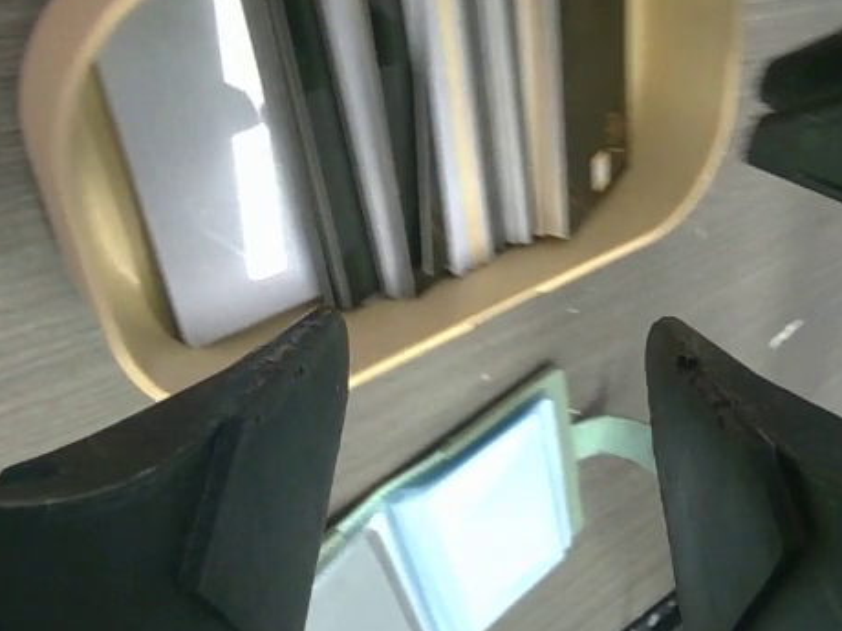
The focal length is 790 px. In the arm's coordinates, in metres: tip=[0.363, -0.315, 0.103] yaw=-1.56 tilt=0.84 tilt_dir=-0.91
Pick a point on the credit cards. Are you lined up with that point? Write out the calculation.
Credit cards: pixel (427, 116)
Where the gripper would land, going straight down: (325, 226)
Gap right in the picture ~ 0.026 m
Gap up in the picture ~ 0.024 m
Picture right, in the arm's axes = (cos(yaw), sin(yaw)) = (cos(-1.56), sin(-1.56)) = (0.011, -1.000)
Picture up, in the arm's axes = (-sin(yaw), cos(yaw)) = (1.000, 0.011)
Move = gap right * picture right + gap up * picture up = 0.026 * (0.011, -1.000) + 0.024 * (1.000, 0.011) = (0.024, -0.026) m
Target = tip + move = (0.363, -0.315) + (0.024, -0.026) = (0.387, -0.341) m
Distance to move = sqrt(0.024**2 + (-0.026)**2) = 0.035 m
Lined up (within 0.02 m)? 0.035 >= 0.02, so no
